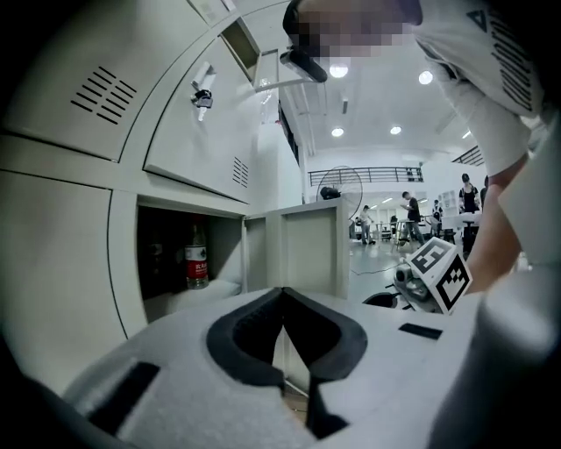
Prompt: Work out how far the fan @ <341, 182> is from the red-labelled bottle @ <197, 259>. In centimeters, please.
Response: 171.0 cm.

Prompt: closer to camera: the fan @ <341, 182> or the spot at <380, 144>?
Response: The fan @ <341, 182>.

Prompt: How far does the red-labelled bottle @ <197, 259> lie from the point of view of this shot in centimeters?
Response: 33.7 cm.

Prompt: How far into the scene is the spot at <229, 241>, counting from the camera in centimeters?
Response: 39.3 cm.

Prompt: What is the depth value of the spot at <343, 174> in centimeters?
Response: 155.1 cm.

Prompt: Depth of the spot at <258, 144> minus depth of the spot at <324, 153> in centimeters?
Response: -536.2 cm.

